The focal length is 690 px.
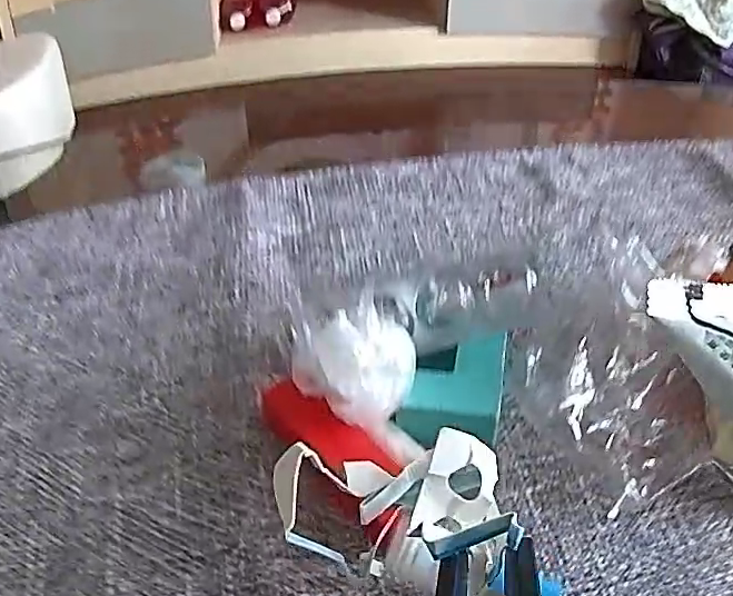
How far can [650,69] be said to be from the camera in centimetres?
146.7

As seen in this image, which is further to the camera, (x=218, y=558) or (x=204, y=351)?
(x=204, y=351)

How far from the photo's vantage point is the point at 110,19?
133.2 centimetres

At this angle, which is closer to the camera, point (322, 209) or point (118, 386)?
point (118, 386)

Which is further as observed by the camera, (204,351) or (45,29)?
(45,29)

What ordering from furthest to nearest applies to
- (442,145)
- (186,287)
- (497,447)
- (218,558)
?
(442,145), (186,287), (497,447), (218,558)

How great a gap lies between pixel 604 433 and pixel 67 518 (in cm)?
21.7

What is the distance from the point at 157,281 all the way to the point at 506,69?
4.441 ft

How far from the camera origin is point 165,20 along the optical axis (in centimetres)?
136.4

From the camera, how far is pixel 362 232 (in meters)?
0.365

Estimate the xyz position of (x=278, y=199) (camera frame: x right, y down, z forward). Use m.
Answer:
(-0.051, -0.057, 0.392)

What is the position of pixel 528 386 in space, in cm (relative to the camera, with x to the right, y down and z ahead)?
(6.8, 3.7, 28.1)

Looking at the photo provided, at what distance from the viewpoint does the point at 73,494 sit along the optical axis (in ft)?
0.818

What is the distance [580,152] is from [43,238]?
340 millimetres

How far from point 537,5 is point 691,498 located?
142.0cm

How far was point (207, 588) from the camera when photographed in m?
0.217

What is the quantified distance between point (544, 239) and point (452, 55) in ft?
4.102

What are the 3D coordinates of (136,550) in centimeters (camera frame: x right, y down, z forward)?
(-8.8, 8.9, 23.0)

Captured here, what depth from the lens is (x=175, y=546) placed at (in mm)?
231

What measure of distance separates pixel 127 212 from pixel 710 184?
364 mm

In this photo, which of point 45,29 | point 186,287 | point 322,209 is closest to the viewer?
point 186,287

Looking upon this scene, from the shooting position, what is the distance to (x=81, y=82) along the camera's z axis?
4.616 feet

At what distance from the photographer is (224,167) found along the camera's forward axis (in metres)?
0.465
